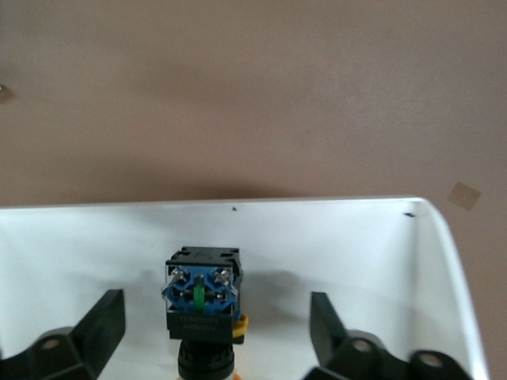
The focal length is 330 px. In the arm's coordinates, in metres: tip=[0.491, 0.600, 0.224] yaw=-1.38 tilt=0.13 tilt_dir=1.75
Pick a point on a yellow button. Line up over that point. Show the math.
Yellow button: pixel (202, 300)
Where the gripper would land: (220, 298)
Offset right in the picture ≈ -0.006 m
Offset up in the picture ≈ 0.003 m
Picture right, in the arm's axes = (cos(yaw), sin(yaw)) = (cos(-1.38), sin(-1.38)) = (0.190, -0.982)
Picture up, in the arm's axes = (-sin(yaw), cos(yaw)) = (0.982, 0.190)
Move = offset right * picture right + offset up * picture up = -0.006 * (0.190, -0.982) + 0.003 * (0.982, 0.190) = (0.002, 0.006) m
Goal = tip + move = (0.491, 0.600) + (0.002, 0.006) = (0.493, 0.606) m
Length of the move = sqrt(0.002^2 + 0.006^2) = 0.006 m
Lined up before moving (within 0.02 m)? 0.006 < 0.02, so yes
